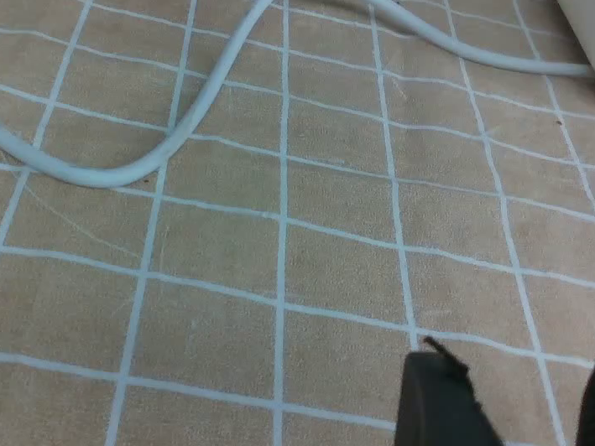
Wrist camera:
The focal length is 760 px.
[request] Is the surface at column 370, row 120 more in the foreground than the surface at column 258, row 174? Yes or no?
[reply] No.
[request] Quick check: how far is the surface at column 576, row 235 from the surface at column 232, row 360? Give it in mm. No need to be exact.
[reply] 175 millimeters.
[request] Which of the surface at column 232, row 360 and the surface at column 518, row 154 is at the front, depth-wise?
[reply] The surface at column 232, row 360.
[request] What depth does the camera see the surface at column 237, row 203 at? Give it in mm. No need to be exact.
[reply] 294 millimeters.
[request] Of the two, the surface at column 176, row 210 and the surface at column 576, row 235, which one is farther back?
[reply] The surface at column 576, row 235.
